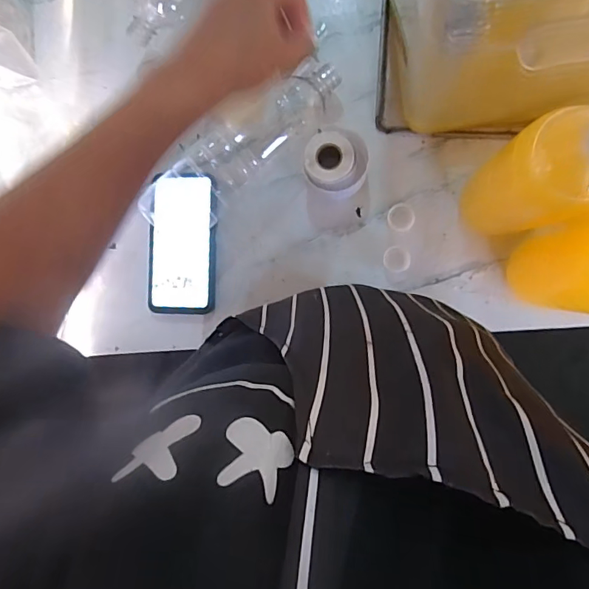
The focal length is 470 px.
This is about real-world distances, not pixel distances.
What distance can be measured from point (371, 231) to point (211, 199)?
0.19 metres

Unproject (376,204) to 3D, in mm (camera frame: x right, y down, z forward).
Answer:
(95, -106, 538)

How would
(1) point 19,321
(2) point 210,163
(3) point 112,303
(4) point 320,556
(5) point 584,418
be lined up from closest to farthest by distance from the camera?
(4) point 320,556 → (1) point 19,321 → (2) point 210,163 → (3) point 112,303 → (5) point 584,418

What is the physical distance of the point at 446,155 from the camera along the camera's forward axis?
0.52 meters

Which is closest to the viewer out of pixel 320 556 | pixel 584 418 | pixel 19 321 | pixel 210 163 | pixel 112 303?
pixel 320 556

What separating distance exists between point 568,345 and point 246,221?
945 mm

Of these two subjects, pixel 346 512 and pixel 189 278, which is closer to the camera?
pixel 346 512

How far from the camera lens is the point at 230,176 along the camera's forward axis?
521 mm

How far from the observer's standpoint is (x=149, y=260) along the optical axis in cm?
56.2

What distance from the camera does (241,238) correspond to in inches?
21.56

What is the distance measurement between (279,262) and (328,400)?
363 millimetres

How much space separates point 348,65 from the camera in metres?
0.53

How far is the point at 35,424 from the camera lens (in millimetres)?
267

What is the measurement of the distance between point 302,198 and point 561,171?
0.961ft

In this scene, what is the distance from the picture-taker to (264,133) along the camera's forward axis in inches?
20.36

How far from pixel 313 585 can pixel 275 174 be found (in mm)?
453

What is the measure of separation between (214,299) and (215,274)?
0.03 meters

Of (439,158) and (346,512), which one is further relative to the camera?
(439,158)

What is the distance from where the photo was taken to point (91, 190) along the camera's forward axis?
289 millimetres

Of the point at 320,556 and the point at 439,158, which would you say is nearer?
the point at 320,556

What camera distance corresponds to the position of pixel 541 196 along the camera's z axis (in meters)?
0.34

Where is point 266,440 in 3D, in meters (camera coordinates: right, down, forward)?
(-0.010, 0.052, 0.174)

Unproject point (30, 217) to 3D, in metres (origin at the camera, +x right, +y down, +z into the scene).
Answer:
(-0.152, -0.045, 0.266)
